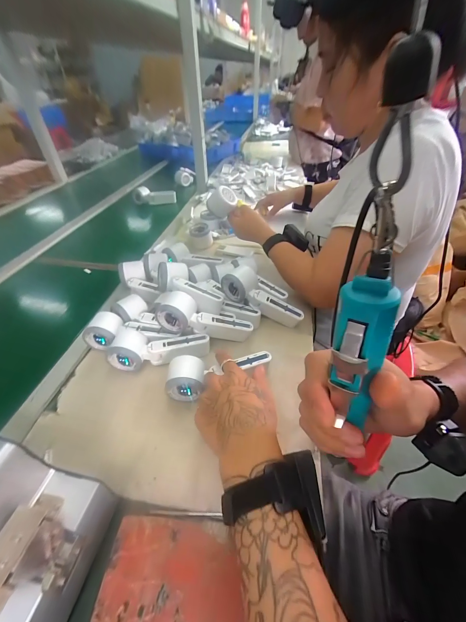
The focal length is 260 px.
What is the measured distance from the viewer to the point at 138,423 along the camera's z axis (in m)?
0.379

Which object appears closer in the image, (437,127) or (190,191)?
(437,127)

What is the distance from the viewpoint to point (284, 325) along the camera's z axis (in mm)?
510

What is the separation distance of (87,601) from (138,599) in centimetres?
7.3

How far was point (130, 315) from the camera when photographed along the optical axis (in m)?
0.482

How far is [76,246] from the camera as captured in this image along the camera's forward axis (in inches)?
43.36

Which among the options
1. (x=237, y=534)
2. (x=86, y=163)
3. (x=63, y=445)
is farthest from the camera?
(x=86, y=163)

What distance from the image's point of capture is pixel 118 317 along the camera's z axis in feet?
1.552

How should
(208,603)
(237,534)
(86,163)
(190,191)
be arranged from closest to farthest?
1. (237,534)
2. (208,603)
3. (190,191)
4. (86,163)

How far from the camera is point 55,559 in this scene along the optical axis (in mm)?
219

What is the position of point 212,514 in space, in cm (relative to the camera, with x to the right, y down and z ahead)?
(-2.3, 23.0, 29.4)

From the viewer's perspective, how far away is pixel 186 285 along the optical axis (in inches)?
18.61

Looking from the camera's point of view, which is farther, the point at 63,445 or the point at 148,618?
the point at 63,445

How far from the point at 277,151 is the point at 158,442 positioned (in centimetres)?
192.7

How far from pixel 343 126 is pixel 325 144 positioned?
89.4 centimetres

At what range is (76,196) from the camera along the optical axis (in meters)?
1.303

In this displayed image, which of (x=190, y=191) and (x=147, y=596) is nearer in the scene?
(x=147, y=596)

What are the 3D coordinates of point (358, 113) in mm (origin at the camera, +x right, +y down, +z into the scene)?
(229, -361, 475)

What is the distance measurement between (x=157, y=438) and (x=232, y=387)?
152 millimetres

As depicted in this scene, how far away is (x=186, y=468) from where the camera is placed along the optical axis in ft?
1.095

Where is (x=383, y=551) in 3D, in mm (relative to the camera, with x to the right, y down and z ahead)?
(206, 329, 356)

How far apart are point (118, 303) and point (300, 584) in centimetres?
45.1

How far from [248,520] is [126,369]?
1.013ft
